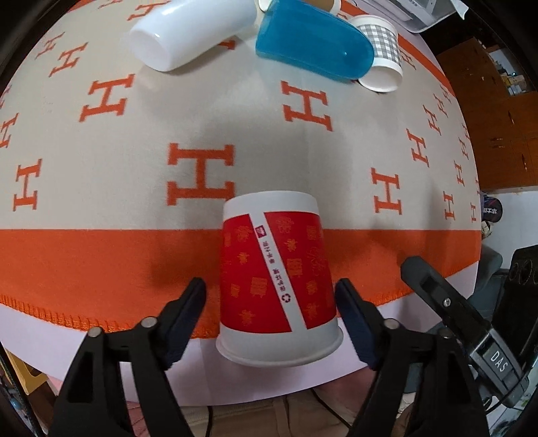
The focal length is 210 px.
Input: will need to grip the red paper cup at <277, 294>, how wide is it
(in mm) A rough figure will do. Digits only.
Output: 53
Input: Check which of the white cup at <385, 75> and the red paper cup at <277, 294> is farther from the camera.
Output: white cup
